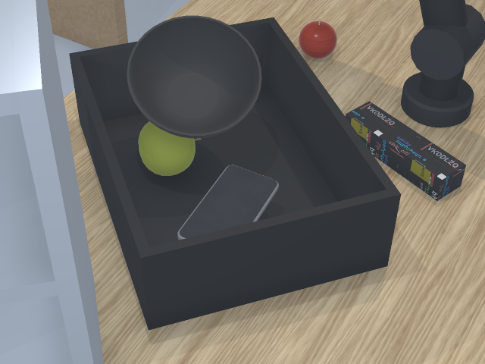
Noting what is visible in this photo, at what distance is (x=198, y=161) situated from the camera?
1.147 m

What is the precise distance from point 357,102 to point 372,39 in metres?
0.181

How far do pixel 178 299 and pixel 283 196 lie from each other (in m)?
0.244

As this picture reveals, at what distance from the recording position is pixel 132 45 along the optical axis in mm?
1148

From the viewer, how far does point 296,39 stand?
4.547 ft

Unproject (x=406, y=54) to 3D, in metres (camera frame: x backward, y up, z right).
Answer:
(-1.355, 0.209, 0.269)

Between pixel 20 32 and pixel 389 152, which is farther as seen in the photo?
pixel 389 152

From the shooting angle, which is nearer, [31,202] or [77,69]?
[31,202]

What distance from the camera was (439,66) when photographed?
45.26 inches

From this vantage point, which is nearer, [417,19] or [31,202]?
[31,202]

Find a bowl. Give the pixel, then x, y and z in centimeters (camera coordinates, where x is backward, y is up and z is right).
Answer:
(194, 76), at (-111.1, 14.1, -6.5)

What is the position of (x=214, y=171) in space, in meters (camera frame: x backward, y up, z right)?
(-1.132, 0.015, -0.038)

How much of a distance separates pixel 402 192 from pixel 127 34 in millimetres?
1698

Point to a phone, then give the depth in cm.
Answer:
(230, 202), 100.8 cm

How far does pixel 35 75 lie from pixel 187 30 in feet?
2.113

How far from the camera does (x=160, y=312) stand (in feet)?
3.021

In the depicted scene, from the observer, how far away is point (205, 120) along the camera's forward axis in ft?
3.573

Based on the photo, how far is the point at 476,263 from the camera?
101.4 cm

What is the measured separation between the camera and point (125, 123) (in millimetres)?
1208
